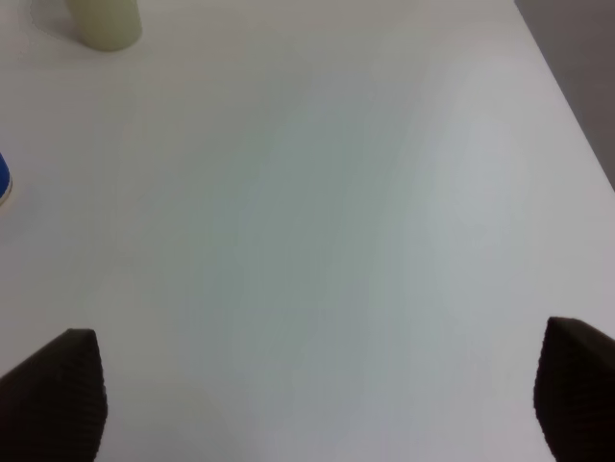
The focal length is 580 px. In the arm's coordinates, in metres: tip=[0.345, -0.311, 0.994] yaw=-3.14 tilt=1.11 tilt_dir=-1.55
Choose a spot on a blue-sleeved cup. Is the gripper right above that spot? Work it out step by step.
Blue-sleeved cup: pixel (5, 175)
Where the gripper would land: below the image
Gap right in the image: about -0.203 m
Gap up in the image: about 0.236 m
Image right, in the arm's axes = (cos(yaw), sin(yaw)) = (cos(-3.14), sin(-3.14)) = (-1.000, -0.002)
Image up, in the arm's axes = (-sin(yaw), cos(yaw)) = (0.002, -1.000)
Move = gap right * image right + gap up * image up = -0.203 * (-1.000, -0.002) + 0.236 * (0.002, -1.000) = (0.203, -0.236) m
Target = tip + move = (0.345, -0.311) + (0.203, -0.236) = (0.548, -0.547) m
Length of the move = sqrt(0.203^2 + (-0.236)^2) = 0.311 m
Lined up (within 0.02 m)? 0.311 >= 0.02, so no
